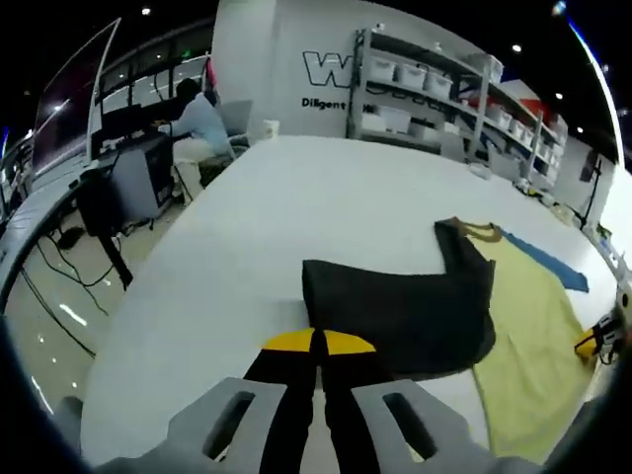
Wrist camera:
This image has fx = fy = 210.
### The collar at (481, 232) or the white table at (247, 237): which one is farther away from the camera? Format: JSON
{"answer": "collar"}

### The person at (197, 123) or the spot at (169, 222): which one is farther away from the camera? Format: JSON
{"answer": "spot at (169, 222)"}

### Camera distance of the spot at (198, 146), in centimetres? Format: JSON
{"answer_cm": 142.5}

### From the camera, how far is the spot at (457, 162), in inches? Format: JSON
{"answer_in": 38.3}

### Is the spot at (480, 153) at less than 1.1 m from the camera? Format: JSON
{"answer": false}

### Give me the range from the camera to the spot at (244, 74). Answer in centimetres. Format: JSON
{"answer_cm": 169.0}

